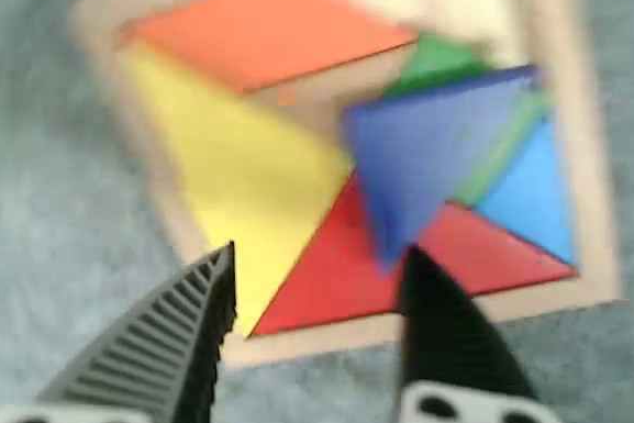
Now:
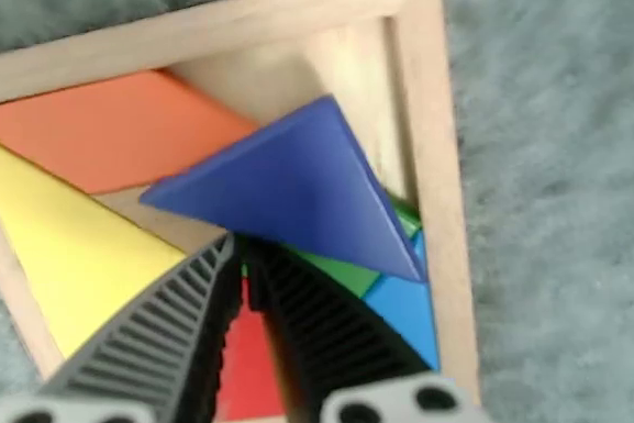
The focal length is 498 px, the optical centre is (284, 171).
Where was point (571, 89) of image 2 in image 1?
out of view
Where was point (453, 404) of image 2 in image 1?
on the gripper
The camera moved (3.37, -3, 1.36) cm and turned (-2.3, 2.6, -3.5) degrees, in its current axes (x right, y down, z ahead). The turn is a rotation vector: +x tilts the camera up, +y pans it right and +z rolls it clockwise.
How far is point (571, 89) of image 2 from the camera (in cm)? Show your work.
Same point in image 1: out of view, so can't triangulate
Estimated depth ≈ 9.6 cm
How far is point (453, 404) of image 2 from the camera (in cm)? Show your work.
Same point in image 1: it moves with the camera, so can't triangulate
Estimated depth ≈ 7.3 cm
